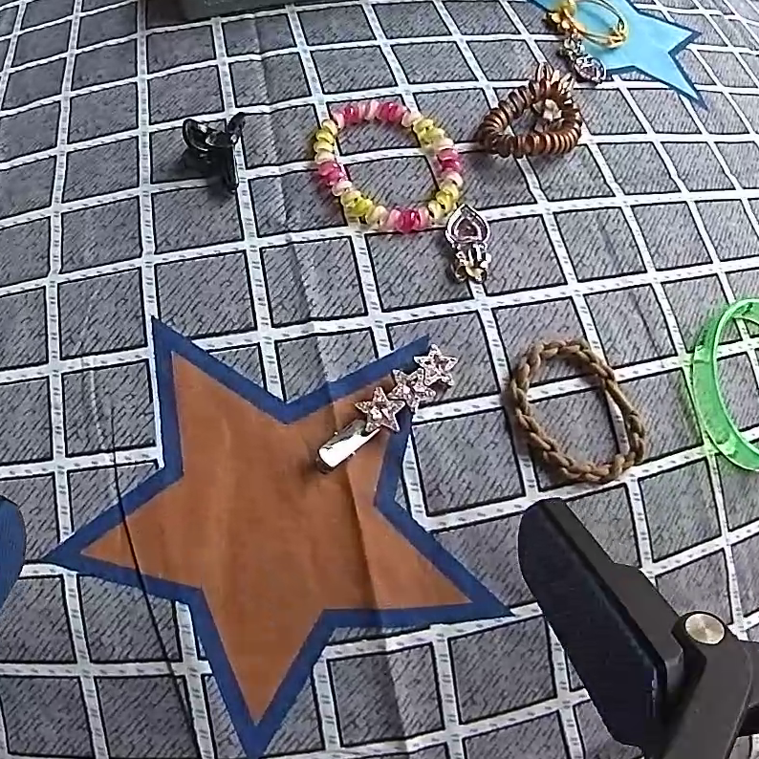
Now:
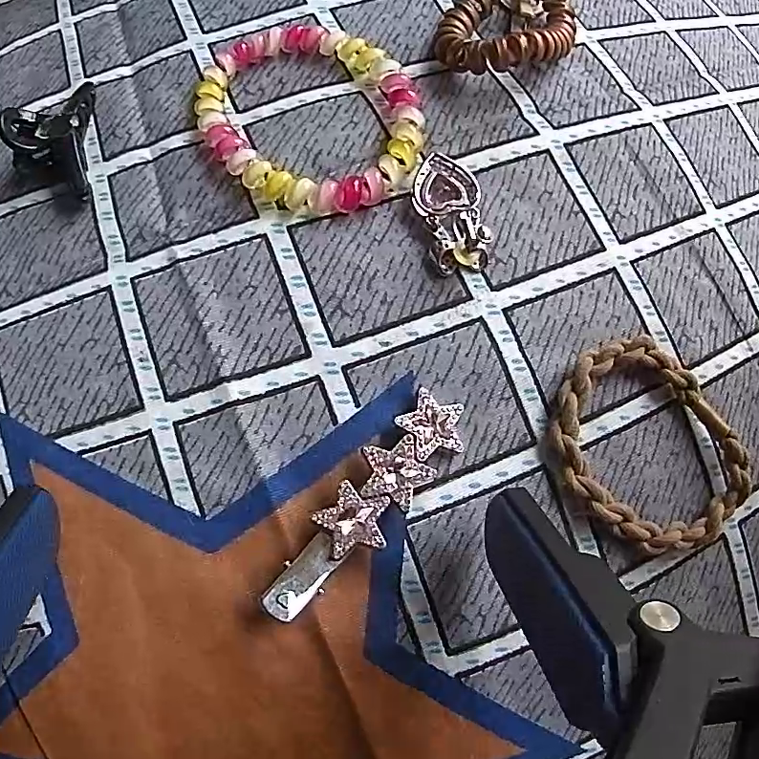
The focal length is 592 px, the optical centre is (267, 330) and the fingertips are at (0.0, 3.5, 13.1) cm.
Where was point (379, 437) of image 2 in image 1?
[403, 367]
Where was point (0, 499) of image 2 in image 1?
[143, 374]
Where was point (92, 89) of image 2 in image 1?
[243, 117]
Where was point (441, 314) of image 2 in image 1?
[452, 304]
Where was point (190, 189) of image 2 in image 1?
[304, 199]
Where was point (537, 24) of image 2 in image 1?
[552, 127]
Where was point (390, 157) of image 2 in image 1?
[436, 202]
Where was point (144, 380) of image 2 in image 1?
[260, 312]
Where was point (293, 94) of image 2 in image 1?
[380, 149]
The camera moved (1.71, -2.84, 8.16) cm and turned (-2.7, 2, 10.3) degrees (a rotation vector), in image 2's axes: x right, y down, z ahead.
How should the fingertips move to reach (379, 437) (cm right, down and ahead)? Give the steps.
In image 1: (403, 367)
Lens distortion: small
With the camera's turn undone = (403, 367) rotated by (2.7, -2, -10.3) degrees = (383, 316)
Disparity in y = 316 - 437 = -121 px
Pixels from centre = 316 - 330 = -14 px
Depth = (focal length * move down - pixels from centre * move ahead) / disparity = (592 * (-2.84) - (-14) * 8.16) / (-121) = (-1681.28 - (-114.24)) / (-121) = -1567.04 / (-121) = 13.0 cm
Right of the camera = (x - centre x) * depth / focal length = (379 - 267) * 13.0 / 592 = 2.5 cm
Down from the camera = (y - centre y) * depth / focal length = (437 - 330) * 13.0 / 592 = 2.3 cm
From the fingertips = (right, down, depth) - fingertips = (2.5, 2.3, 13.0) - (0.0, 3.5, 13.1) = (2.5, -1.2, -0.1) cm
Is that point where the fingertips would close? maybe
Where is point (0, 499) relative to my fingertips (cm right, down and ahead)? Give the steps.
In image 1: (143, 374)
Lens distortion: too large to triangulate
Depth: about 13.7 cm
Right of the camera: about -6.9 cm
Down from the camera: about 4.4 cm
From the fingertips = (right, down, depth) - fingertips = (-6.9, 4.4, 13.7) - (0.0, 3.5, 13.1) = (-6.9, 0.9, 0.6) cm
Is that point where the fingertips would close? no
